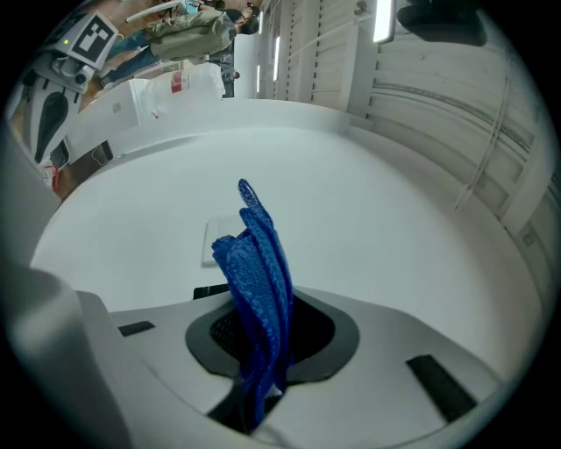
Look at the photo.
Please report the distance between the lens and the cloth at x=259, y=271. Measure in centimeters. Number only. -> 7.1
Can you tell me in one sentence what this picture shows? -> A fisheye view from a robot's gripper shows it holding a piece of fabric over a plain white surface, with a person and some equipment in the background.
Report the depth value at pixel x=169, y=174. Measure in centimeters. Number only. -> 34.2
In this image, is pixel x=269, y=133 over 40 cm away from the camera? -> yes
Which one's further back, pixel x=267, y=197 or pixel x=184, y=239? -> pixel x=267, y=197
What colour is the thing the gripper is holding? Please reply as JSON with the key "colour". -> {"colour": "blue"}
